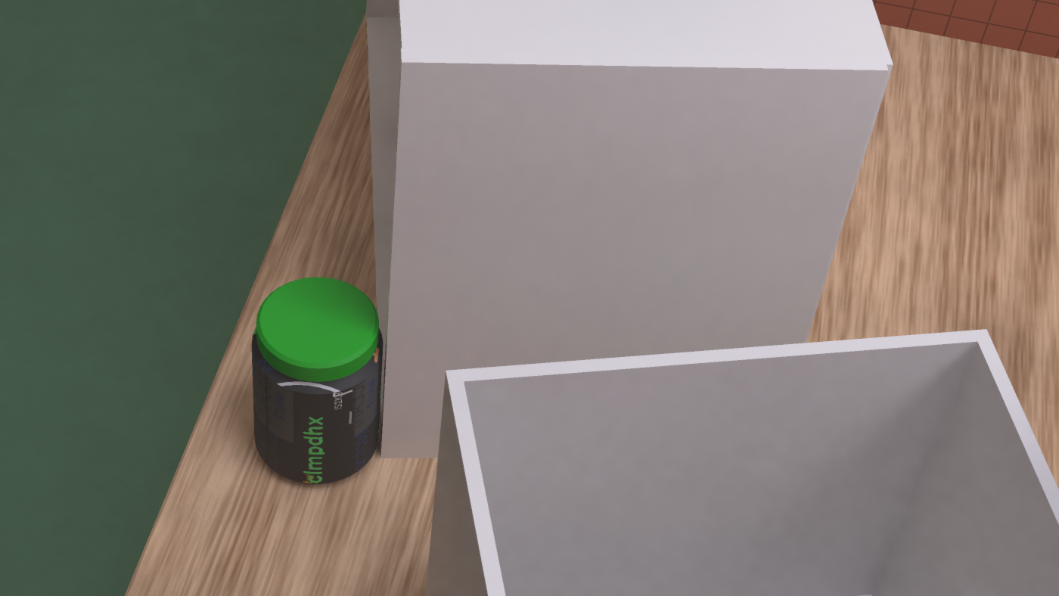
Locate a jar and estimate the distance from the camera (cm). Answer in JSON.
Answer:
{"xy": [317, 380], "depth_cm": 96.6}

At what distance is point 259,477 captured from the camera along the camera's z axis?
103.6 centimetres

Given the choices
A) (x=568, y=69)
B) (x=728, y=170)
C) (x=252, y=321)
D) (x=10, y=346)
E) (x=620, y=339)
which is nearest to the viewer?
(x=568, y=69)

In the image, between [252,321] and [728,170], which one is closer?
[728,170]

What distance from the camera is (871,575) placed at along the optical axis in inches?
39.48

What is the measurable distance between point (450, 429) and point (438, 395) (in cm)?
20.2

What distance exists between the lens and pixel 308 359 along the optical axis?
96.0 centimetres

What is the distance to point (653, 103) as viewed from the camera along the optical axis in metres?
0.86

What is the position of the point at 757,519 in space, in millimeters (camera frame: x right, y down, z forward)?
(118, 115, 940)

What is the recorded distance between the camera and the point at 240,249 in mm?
2054

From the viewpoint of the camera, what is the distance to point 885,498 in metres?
0.95

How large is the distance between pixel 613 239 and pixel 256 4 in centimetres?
150.9

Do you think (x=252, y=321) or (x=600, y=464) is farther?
(x=252, y=321)

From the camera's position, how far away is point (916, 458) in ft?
3.03

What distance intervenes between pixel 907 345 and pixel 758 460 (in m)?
0.10

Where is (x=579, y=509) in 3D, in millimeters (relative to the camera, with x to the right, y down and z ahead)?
(25, 105, 904)

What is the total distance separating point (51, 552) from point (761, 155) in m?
1.09

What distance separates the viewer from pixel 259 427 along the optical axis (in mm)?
1021
